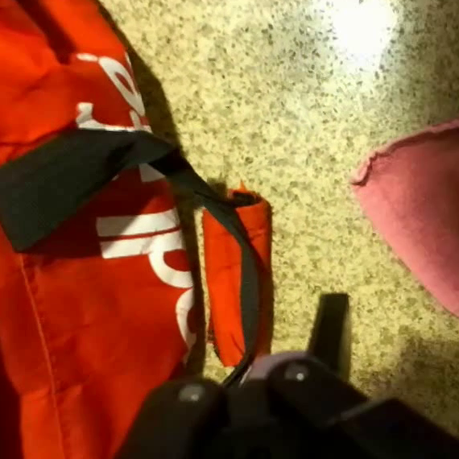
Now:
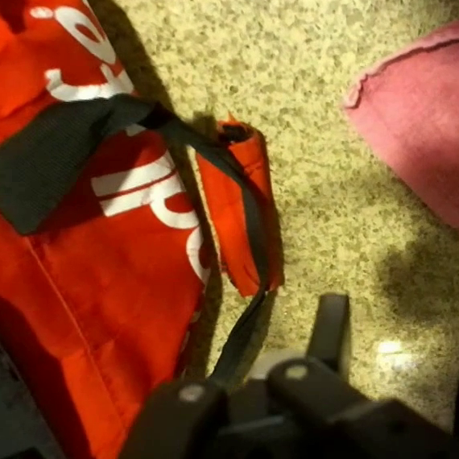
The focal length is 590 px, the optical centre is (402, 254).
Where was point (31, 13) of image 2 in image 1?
[78, 56]
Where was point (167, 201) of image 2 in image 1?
[165, 255]
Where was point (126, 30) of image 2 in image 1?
[158, 99]
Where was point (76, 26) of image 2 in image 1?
[116, 73]
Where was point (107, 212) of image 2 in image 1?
[105, 255]
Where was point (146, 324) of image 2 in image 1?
[121, 374]
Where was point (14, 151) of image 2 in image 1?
[31, 165]
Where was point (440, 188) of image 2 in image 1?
[438, 271]
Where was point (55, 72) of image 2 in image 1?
[88, 106]
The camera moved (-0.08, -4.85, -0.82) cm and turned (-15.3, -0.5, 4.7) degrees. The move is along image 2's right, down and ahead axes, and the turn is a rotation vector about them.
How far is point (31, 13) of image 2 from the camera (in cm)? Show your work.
Match in image 1: (78, 56)
Lens distortion: small
With the camera's turn undone = (78, 56) rotated by (15.3, 0.5, -4.7) degrees = (18, -107)
Parallax in y = -107 − 13 = -120 px
Pixels from centre = -107 − 254 = -361 px
Depth = (focal length × move down − pixels from centre × move ahead) / parallax = (590 × (-4.85) − (-361) × (-0.82)) / (-120) = (-2861.5 − 296.02) / (-120) = -3157.52 / (-120) = 26.3 cm
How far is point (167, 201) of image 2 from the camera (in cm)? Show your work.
Match in image 1: (165, 255)
Lens distortion: small
With the camera's turn undone = (165, 255) rotated by (15.3, 0.5, -4.7) degrees = (158, 114)
Parallax in y = 114 − 201 = -87 px
Pixels from centre = 114 − 254 = -140 px
Depth = (focal length × move down − pixels from centre × move ahead) / parallax = (590 × (-4.85) − (-140) × (-0.82)) / (-87) = (-2861.5 − 114.8) / (-87) = -2976.3 / (-87) = 34.2 cm
